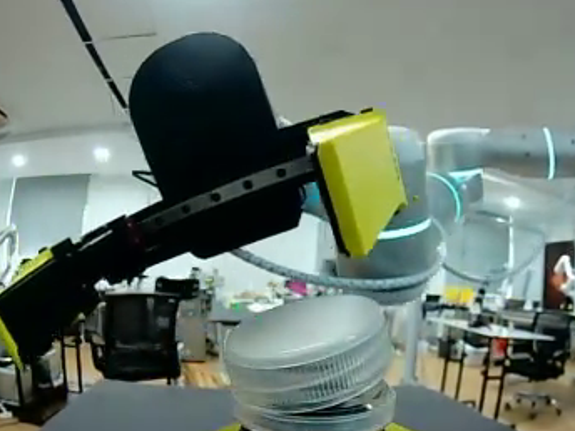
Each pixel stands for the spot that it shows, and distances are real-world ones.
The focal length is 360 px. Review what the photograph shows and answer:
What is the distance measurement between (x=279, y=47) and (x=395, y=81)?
0.848m

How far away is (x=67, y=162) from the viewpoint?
3.623m

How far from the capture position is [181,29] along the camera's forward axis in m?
1.871

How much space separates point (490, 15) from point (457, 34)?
0.873 ft

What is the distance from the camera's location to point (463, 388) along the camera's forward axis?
106.47 inches

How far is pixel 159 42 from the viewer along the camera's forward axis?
6.501 feet

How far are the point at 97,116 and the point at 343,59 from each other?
2.172 m

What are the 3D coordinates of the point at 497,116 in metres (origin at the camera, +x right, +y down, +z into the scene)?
(1.708, -0.921, 2.527)

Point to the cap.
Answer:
(308, 358)

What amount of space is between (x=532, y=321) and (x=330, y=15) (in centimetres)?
317.4

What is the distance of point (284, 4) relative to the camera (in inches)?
66.34

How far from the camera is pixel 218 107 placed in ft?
0.562

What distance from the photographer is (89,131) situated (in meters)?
3.029

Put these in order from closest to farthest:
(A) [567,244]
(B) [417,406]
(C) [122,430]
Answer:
(C) [122,430] < (B) [417,406] < (A) [567,244]

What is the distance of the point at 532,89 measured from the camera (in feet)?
6.642

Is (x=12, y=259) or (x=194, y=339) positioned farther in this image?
(x=194, y=339)

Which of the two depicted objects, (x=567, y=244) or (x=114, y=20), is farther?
(x=567, y=244)

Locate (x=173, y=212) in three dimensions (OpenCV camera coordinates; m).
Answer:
(-0.055, -0.003, 0.165)
